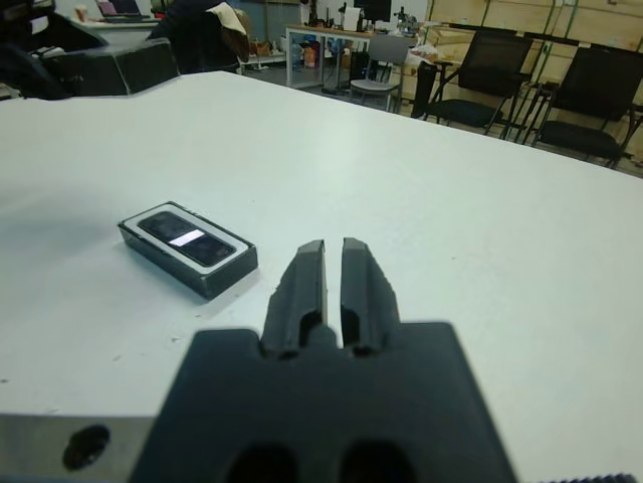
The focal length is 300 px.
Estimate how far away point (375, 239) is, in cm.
28.6
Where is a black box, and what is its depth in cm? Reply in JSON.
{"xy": [208, 281], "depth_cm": 20.1}
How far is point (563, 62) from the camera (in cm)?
229.1
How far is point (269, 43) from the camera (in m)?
4.135
